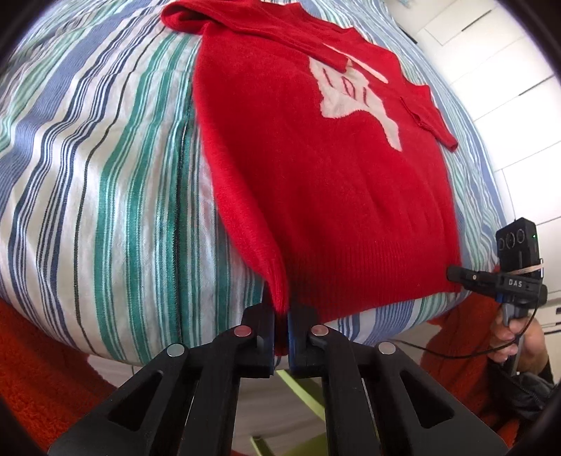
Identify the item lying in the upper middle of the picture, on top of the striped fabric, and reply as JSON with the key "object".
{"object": "red long-sleeved garment"}
If I drew a straight line from the striped bed cover near (105, 175) to the small red sweater near (333, 193), how long would it be in inches? Tell me briefly.
About 5.4 inches apart.
which one is more distant the white motif near (351, 95) or the striped bed cover near (105, 175)
Answer in a sentence.
The white motif, it's more distant.
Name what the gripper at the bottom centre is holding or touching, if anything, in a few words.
The edge of the red fabric
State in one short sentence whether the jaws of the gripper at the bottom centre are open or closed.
The jaws are closed.
